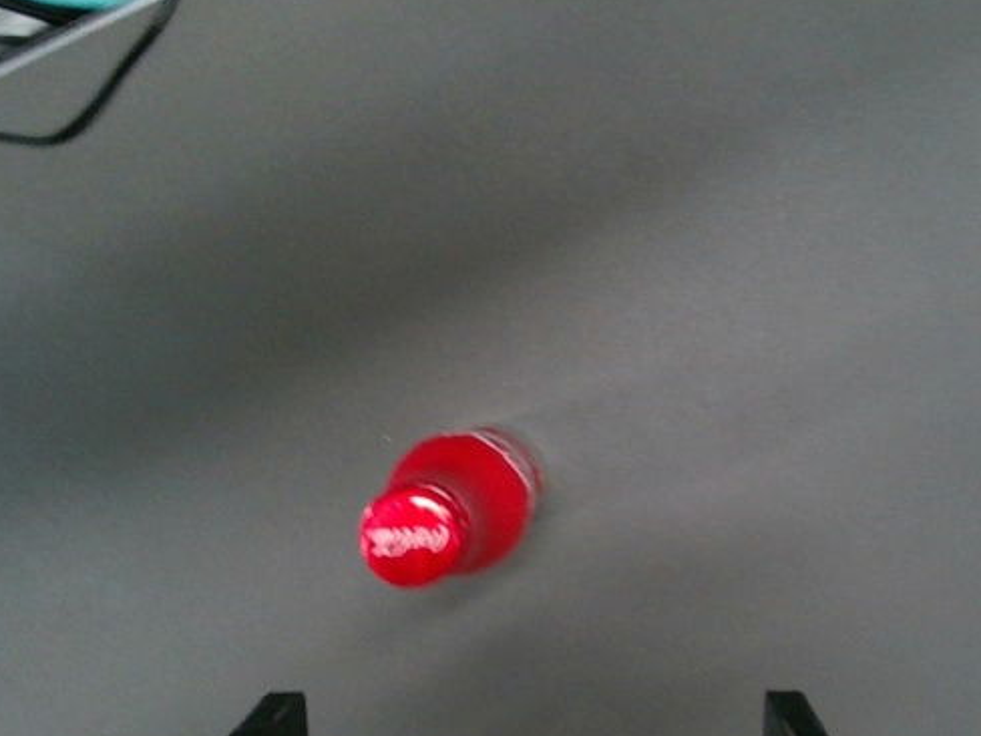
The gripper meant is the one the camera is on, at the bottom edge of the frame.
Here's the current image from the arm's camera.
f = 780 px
In its own frame, the gripper should go toward the bottle at pixel <439, 515> by 26 mm to the left and 27 mm up.
The approach depth from the fingertips to the bottle at pixel <439, 515> is about 51 mm.
